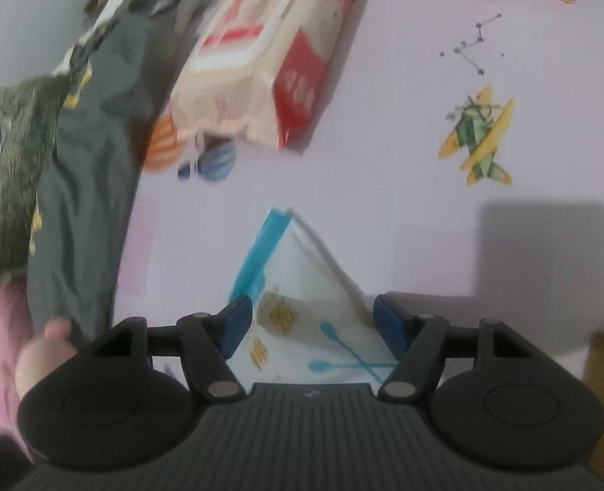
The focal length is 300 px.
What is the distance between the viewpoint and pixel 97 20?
0.36 m

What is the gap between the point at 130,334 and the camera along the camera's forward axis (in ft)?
0.25

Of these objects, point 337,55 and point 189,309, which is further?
point 189,309

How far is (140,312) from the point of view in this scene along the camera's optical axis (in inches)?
9.08

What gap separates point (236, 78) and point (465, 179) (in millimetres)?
146

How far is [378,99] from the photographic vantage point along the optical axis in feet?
0.56

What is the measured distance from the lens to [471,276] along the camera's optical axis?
136mm

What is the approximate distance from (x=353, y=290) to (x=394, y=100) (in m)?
0.12

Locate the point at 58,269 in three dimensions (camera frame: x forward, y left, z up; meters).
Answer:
(0.221, 0.239, -0.027)

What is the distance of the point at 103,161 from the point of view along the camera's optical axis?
0.740 feet

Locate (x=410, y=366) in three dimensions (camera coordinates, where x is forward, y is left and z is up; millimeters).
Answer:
(65, -26, -29)

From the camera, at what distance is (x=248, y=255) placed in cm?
19.1

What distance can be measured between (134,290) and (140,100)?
0.573ft

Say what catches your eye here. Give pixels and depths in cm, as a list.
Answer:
- pink wipes pack [259, 75]: 15.1 cm

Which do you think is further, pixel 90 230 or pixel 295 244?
pixel 90 230

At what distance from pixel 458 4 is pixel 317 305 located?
0.25 metres

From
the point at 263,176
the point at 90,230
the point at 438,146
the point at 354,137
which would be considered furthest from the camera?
the point at 90,230

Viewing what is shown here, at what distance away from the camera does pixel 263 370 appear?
18.0cm
